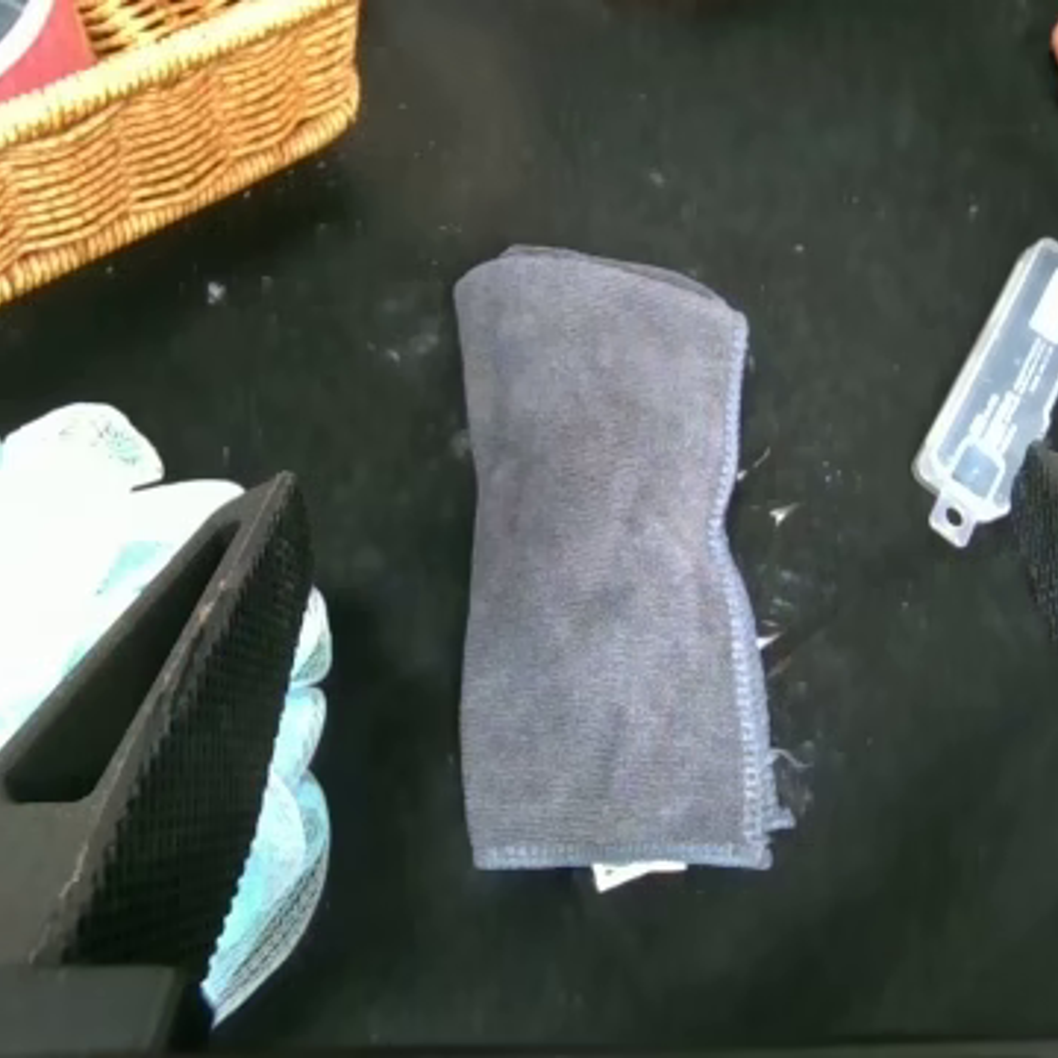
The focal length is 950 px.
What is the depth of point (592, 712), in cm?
26.1
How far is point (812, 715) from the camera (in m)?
0.301
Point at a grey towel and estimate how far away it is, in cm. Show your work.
Pixel: (612, 721)
Edges: (619, 264), (626, 861)
Apparent size = √((626 - 619)² + (861 - 264)²) = 597 px
Real size ≈ 17.2 cm
Distance = focal length × real size / apparent size = 950 × 17.2 / 597 = 27.4 cm
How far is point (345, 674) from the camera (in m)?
0.267
